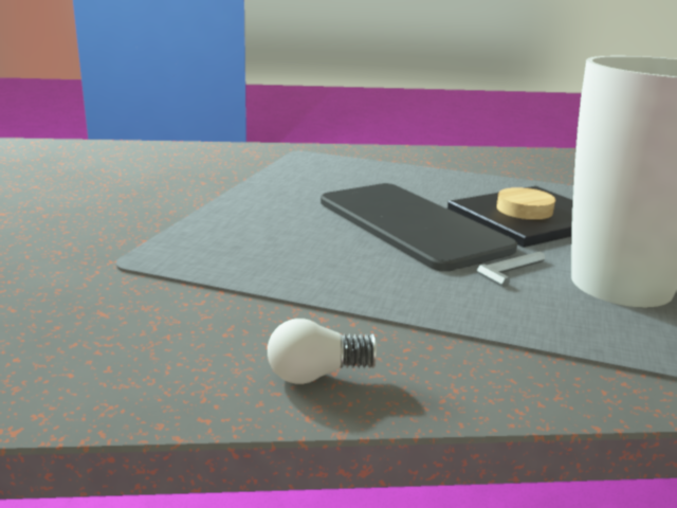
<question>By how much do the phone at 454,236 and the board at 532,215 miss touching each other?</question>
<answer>~0.3 inches.</answer>
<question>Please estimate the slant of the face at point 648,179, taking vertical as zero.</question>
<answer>~6°.</answer>
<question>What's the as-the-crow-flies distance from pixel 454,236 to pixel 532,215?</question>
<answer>~3.1 inches.</answer>
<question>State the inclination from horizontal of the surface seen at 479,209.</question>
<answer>~1°.</answer>
